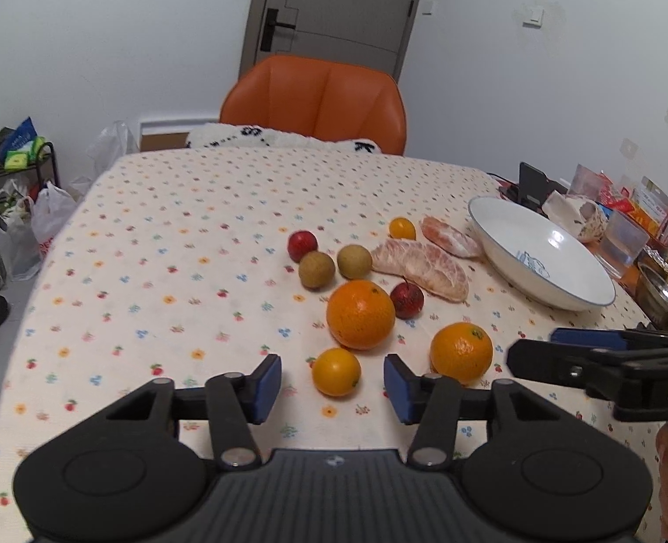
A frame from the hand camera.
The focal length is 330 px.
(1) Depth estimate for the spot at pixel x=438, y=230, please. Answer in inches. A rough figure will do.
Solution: 13
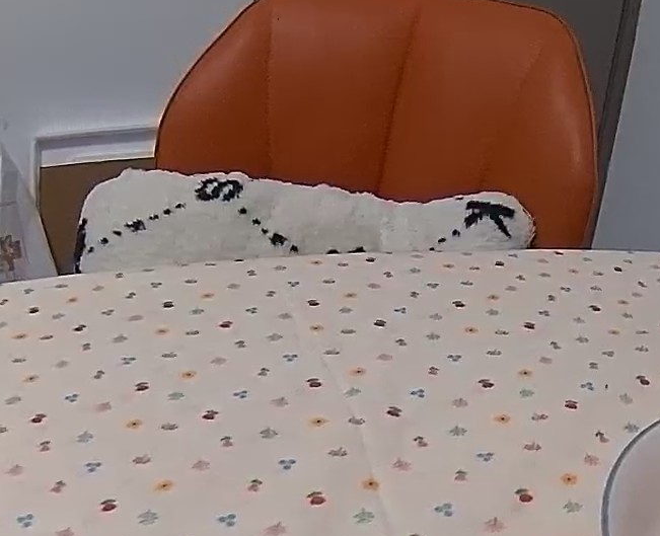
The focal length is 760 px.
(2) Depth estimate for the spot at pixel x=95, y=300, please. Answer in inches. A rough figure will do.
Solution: 18
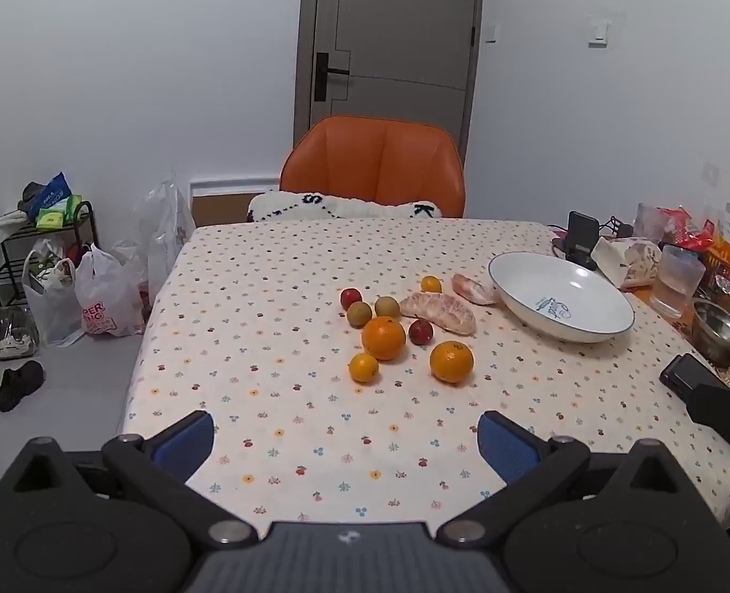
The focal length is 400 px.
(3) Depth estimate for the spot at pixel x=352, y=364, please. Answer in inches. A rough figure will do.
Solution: 13
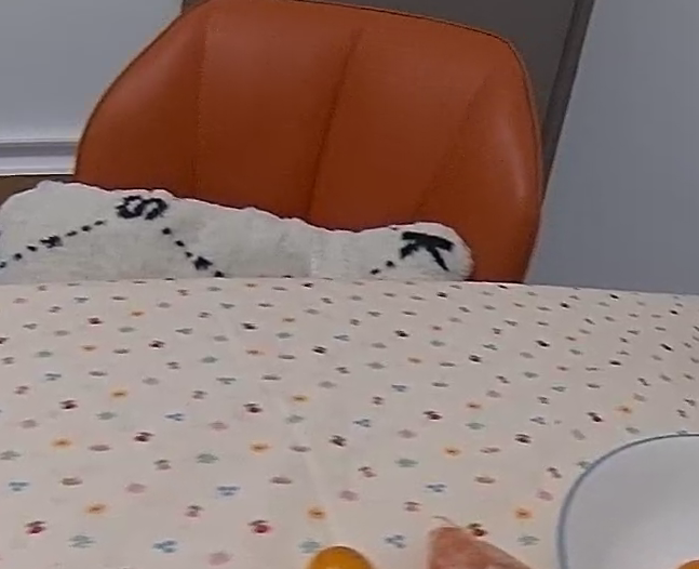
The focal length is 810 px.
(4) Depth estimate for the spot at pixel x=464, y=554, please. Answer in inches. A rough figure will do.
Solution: 11
